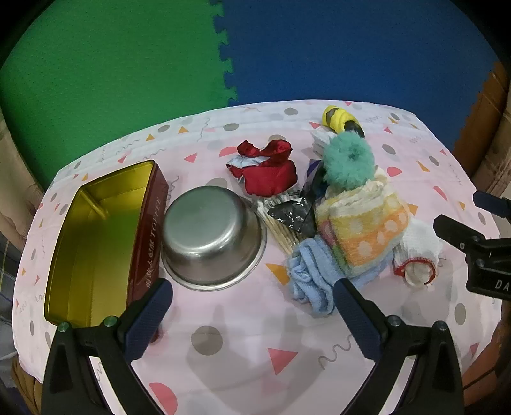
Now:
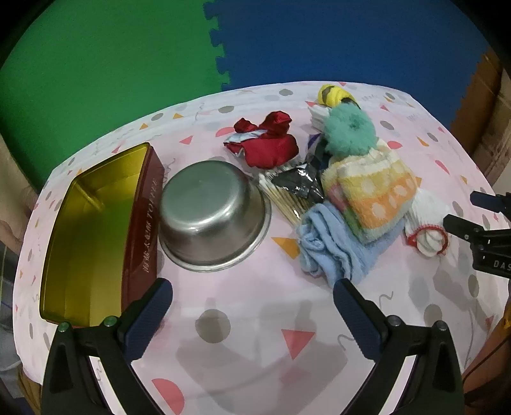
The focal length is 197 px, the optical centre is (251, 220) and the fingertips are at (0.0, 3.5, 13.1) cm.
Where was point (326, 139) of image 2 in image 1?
[324, 169]
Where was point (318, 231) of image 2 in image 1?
[306, 264]
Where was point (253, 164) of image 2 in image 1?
[252, 192]
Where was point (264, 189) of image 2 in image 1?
[261, 216]
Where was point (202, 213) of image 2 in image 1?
[202, 239]
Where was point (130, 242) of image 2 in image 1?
[135, 255]
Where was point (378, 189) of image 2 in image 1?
[367, 228]
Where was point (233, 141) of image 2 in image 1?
[235, 166]
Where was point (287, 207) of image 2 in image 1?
[282, 236]
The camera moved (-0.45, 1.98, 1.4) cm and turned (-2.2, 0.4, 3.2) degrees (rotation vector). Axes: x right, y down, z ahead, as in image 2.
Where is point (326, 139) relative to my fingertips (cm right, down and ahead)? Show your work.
In image 1: (324, 169)
Lens distortion: too large to triangulate
Depth by eye ~ 19.8 cm
Right of the camera ~ 8.4 cm
Down from the camera ~ -9.2 cm
Offset = (right, down, depth) - fingertips = (8.4, -9.2, 19.8) - (0.0, 3.5, 13.1) = (8.4, -12.7, 6.7) cm
Between the fingers? no
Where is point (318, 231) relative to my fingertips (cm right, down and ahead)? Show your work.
In image 1: (306, 264)
Lens distortion: too large to triangulate
Depth by eye ~ 14.0 cm
Right of the camera = (x - centre x) * depth / focal length = (318 - 251) * 14.0 / 197 = 4.8 cm
Down from the camera = (y - centre y) * depth / focal length = (231 - 220) * 14.0 / 197 = 0.8 cm
Offset = (right, down, depth) - fingertips = (4.8, 0.8, 14.0) - (0.0, 3.5, 13.1) = (4.8, -2.7, 0.9) cm
Between the fingers? no
